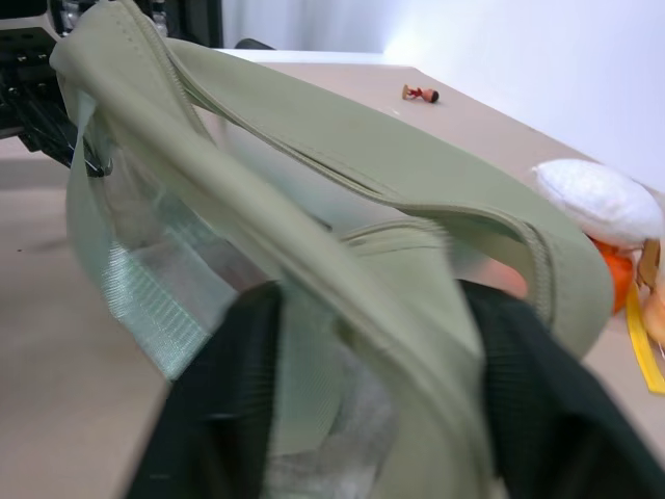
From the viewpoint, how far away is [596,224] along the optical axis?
29.0 cm

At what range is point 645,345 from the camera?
291 mm

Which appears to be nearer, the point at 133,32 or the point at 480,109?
the point at 133,32

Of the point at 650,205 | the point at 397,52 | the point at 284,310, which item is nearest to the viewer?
the point at 284,310

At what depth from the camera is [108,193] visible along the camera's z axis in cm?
17.6

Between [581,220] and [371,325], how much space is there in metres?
0.286

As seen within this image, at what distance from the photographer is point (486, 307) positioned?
0.079 m

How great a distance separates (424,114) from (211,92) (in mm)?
586

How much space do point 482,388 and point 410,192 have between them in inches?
2.18

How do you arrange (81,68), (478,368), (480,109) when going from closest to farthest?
(478,368)
(81,68)
(480,109)

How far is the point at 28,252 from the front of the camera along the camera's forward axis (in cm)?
28.2

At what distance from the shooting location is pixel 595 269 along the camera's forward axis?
9.9cm

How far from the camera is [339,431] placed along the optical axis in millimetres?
137

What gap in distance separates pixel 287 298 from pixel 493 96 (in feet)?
2.449

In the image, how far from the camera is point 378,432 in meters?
0.126

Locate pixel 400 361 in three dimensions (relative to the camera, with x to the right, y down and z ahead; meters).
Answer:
(0.012, 0.019, 0.068)

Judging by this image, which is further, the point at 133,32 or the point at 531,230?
the point at 133,32

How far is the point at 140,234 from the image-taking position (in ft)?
0.589

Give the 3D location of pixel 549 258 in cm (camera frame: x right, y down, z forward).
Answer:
(5.0, 0.2, 9.1)

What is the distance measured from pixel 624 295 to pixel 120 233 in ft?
1.161

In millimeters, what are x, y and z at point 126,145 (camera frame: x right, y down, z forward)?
(-67, -35, 134)

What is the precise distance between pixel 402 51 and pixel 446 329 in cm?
94.5

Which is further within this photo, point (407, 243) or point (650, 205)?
point (650, 205)
